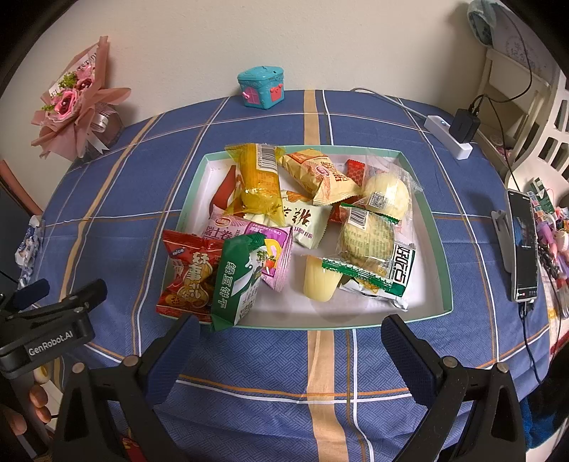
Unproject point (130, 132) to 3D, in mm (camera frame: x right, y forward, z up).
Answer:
(-453, 439, 338)

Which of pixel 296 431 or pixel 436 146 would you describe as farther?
pixel 436 146

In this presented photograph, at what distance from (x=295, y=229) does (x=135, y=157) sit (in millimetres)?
405

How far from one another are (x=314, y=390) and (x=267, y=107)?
0.478 metres

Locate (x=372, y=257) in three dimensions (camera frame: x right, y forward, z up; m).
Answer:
(0.069, 0.169, -0.006)

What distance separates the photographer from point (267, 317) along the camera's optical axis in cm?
20.0

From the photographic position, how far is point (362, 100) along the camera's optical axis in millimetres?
397

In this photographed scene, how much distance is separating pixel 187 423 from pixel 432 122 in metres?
0.613

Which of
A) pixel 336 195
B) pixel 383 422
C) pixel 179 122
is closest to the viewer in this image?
pixel 383 422

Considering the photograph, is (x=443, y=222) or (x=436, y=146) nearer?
(x=443, y=222)

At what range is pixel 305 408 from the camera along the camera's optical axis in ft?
0.509

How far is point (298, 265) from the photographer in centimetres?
22.2

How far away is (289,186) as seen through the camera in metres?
0.272

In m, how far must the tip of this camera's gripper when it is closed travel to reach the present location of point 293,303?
0.077

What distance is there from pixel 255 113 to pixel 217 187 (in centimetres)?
21.4

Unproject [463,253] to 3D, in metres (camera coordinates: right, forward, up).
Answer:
(0.226, 0.214, -0.006)

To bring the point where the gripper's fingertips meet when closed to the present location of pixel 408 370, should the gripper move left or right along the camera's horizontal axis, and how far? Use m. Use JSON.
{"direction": "right", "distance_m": 0.050}

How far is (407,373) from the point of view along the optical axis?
7.2cm

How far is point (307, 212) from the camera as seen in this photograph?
0.746ft

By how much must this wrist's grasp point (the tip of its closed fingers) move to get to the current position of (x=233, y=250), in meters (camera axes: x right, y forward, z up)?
(-0.041, 0.029, 0.036)

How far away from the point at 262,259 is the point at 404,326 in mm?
122

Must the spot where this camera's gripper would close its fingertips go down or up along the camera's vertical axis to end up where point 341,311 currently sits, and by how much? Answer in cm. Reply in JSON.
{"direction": "down", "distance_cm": 2.3}

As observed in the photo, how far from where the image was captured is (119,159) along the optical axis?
1.208 ft

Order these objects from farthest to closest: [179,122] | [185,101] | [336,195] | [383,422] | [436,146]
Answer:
[185,101] → [179,122] → [436,146] → [336,195] → [383,422]

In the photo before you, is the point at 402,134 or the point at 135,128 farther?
the point at 135,128

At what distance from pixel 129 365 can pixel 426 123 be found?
0.548m

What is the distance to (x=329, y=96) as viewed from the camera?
0.404 m
